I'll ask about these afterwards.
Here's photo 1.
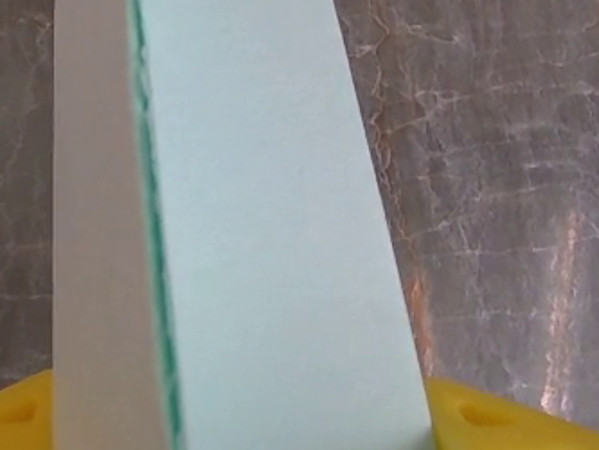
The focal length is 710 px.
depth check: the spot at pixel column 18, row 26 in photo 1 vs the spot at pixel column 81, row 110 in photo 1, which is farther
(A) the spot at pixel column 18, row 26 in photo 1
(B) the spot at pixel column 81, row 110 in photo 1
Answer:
A
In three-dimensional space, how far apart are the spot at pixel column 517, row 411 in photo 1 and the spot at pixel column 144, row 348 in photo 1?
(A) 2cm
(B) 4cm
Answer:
B
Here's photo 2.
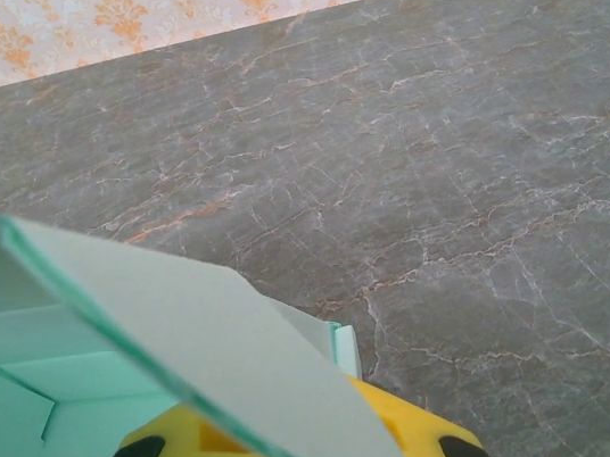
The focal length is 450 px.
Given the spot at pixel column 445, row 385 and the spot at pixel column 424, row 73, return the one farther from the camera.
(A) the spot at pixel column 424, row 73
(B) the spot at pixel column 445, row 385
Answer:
A
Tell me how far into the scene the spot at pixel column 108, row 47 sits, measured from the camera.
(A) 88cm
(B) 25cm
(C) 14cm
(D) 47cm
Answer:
D
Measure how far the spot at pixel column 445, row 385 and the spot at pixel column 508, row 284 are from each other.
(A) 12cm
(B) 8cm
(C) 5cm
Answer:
C
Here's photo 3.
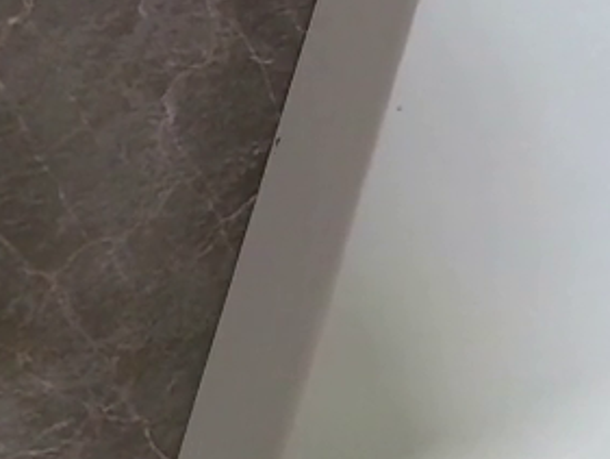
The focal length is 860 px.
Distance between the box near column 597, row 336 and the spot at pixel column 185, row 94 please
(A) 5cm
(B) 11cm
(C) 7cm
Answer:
C
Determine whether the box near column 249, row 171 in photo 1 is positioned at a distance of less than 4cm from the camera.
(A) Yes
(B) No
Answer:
B
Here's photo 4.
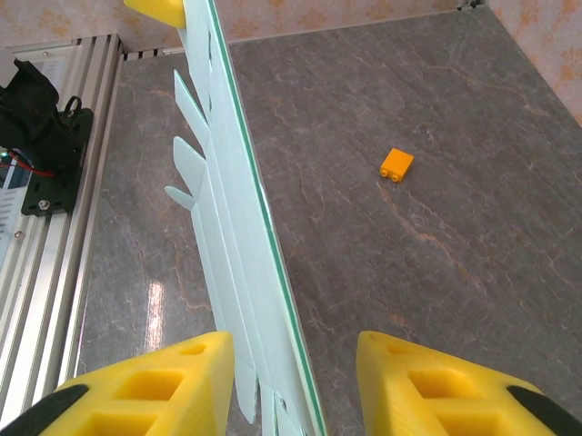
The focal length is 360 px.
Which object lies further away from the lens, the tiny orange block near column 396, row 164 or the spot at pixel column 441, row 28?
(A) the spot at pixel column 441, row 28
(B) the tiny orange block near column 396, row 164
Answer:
A
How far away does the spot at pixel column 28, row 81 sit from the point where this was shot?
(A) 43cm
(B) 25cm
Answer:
A
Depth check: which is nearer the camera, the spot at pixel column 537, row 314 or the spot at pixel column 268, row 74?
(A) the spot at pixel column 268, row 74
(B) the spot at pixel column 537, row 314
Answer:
B
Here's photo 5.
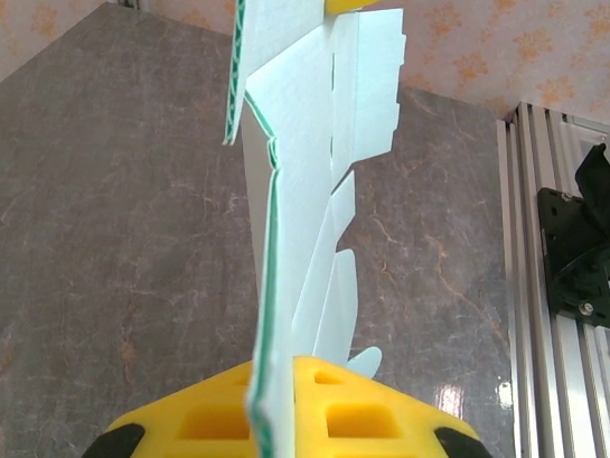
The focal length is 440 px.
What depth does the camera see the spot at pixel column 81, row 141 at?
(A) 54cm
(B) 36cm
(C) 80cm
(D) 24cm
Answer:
A
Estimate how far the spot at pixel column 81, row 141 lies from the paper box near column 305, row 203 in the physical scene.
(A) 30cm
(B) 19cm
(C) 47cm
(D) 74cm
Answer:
C
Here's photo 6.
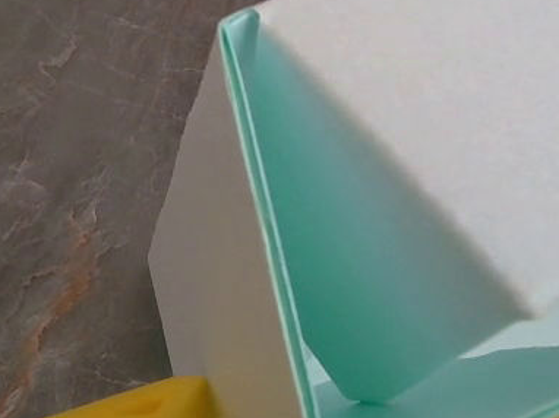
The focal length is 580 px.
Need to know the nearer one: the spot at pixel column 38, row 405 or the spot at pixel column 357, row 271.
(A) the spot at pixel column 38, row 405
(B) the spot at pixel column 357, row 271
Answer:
B
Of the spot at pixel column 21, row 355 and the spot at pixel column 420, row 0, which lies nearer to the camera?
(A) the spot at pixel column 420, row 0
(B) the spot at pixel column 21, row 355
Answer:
A
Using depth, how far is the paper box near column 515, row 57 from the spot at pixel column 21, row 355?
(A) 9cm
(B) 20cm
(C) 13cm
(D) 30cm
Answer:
C
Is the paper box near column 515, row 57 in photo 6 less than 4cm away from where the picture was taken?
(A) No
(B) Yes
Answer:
A
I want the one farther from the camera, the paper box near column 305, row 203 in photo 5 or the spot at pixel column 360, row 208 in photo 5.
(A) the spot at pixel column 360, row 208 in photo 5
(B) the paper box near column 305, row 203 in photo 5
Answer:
A
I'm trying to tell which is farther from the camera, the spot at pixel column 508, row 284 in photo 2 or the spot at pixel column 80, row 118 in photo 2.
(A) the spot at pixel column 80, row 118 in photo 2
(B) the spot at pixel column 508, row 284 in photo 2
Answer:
A
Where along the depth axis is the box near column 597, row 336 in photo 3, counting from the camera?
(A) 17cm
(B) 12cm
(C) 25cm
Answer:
B
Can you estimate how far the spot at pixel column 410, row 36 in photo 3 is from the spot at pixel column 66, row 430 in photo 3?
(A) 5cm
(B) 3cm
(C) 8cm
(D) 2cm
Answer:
C
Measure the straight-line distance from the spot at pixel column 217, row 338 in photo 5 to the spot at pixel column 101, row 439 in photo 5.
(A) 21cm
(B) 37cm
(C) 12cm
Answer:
B
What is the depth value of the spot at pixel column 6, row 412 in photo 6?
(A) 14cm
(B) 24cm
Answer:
A
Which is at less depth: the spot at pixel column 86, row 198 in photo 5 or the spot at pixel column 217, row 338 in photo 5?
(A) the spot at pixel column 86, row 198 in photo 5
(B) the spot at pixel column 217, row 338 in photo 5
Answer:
B
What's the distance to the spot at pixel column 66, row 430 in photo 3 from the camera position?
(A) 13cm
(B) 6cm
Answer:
A
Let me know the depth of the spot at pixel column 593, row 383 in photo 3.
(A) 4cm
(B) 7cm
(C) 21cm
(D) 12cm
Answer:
D
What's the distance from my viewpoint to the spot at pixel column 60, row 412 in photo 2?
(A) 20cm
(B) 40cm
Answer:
A
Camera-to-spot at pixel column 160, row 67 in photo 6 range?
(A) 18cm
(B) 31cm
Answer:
A
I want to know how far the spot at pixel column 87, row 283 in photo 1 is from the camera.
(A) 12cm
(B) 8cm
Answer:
B
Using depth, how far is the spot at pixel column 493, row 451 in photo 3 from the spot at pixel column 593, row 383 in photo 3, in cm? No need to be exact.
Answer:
2cm
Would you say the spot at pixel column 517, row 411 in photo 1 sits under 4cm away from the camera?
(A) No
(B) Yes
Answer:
A
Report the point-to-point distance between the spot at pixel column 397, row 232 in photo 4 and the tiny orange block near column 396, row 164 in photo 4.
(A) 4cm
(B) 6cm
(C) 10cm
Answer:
C
